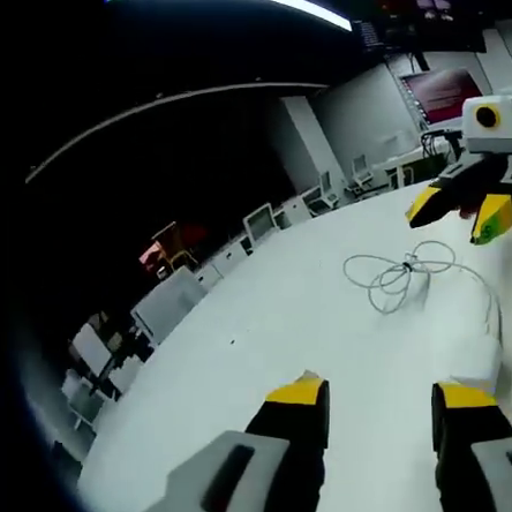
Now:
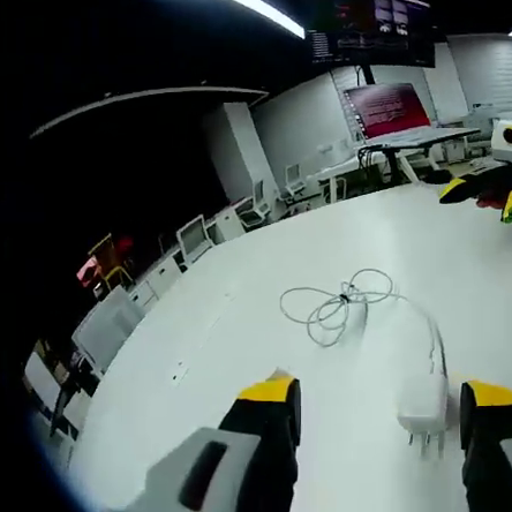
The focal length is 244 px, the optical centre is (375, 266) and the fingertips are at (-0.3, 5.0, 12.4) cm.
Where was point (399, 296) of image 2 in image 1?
[462, 267]
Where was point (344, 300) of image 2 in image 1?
[406, 268]
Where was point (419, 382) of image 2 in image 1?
[470, 350]
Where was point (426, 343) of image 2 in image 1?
[484, 310]
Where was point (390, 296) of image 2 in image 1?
[452, 267]
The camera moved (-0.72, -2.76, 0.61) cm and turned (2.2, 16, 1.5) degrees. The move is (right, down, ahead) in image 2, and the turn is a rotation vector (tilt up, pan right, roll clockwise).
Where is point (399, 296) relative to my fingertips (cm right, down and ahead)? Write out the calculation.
Same point in image 1: (462, 267)
Lens distortion: small
Corrected for the turn = (462, 267) rotated by (-2.2, -16, -1.5) degrees = (391, 275)
Shift in y = 275 - 296 = -21 px
Pixels from centre = 275 - 266 = 9 px
Depth = (focal length × move down - pixels from centre × move ahead) / shift = (244 × (-2.76) - 9 × 0.61) / (-21) = (-673.44 - 5.49) / (-21) = -678.93 / (-21) = 32.3 cm
Right of the camera = (x - centre x) × depth / focal length = (399 - 375) × 32.3 / 244 = 3.2 cm
Down from the camera = (y - centre y) × depth / focal length = (296 - 266) × 32.3 / 244 = 4.0 cm
From the fingertips = (right, down, depth) - fingertips = (3.2, 4.0, 32.3) - (-0.3, 5.0, 12.4) = (3.5, -1.0, 19.9) cm
Between the fingers? no
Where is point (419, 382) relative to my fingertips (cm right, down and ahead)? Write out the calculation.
Same point in image 1: (470, 350)
Lens distortion: too large to triangulate
Depth ≈ 17.3 cm
Right of the camera ≈ 3.4 cm
Down from the camera ≈ 9.0 cm
From the fingertips = (right, down, depth) - fingertips = (3.4, 9.0, 17.3) - (-0.3, 5.0, 12.4) = (3.7, 4.0, 4.9) cm
Between the fingers? no
